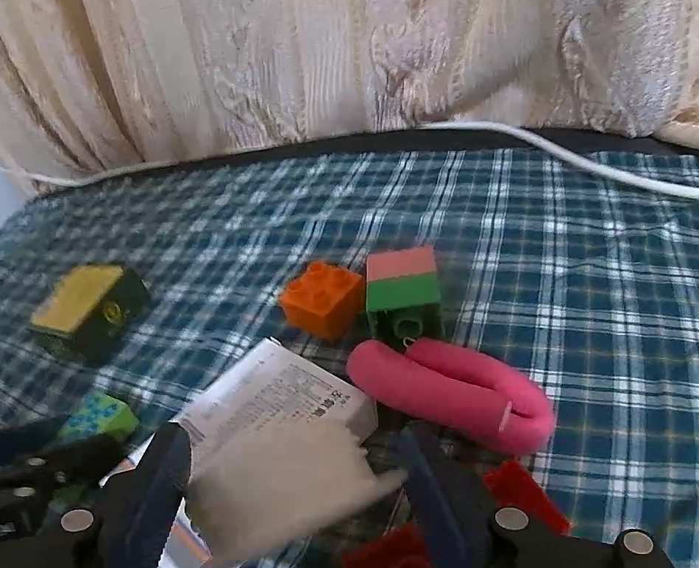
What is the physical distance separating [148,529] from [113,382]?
18.7cm

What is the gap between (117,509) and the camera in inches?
2.79

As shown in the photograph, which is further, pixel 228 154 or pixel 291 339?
pixel 228 154

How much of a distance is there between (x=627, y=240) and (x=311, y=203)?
0.720 feet

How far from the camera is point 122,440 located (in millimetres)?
191

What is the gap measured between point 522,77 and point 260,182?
24.1 centimetres

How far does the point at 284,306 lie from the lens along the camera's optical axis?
0.229m

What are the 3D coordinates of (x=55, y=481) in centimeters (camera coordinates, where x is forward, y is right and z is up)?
(14.5, -11.9, -8.1)

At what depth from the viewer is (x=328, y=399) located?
17.0cm

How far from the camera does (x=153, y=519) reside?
0.252ft

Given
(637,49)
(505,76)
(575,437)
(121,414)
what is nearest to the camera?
(575,437)

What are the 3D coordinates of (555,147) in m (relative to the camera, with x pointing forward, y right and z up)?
(0.300, 0.153, 0.101)

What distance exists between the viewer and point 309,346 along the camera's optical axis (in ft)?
0.731

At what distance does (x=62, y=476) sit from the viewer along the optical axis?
0.149 meters

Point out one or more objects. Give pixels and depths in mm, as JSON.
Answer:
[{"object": "white cup", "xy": [288, 486], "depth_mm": 100}]

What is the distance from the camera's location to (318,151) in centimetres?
41.3

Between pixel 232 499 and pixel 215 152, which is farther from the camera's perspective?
pixel 215 152

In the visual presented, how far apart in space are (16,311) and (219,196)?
0.222 metres
